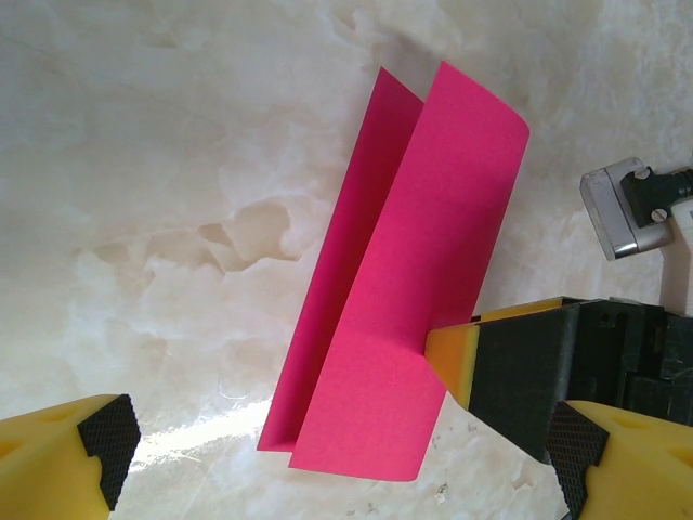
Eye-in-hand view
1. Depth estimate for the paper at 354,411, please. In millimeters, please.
197
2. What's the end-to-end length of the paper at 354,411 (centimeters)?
19.5
